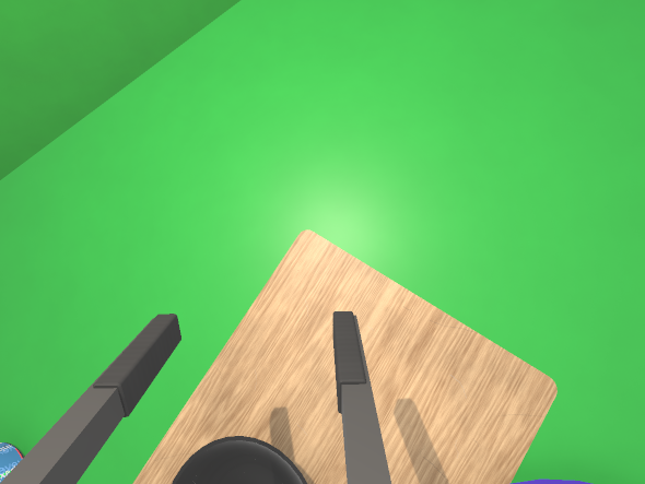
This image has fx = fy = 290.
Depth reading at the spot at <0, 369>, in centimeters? About 31.2 cm
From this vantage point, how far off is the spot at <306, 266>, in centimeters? About 27.5 cm
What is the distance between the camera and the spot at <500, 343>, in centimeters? About 23.3 cm
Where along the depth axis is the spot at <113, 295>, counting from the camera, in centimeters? About 30.7 cm
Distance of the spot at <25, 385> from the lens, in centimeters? About 30.2 cm
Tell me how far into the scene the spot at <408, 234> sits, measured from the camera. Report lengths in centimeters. About 26.4 cm
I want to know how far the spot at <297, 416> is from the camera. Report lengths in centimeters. About 24.8 cm
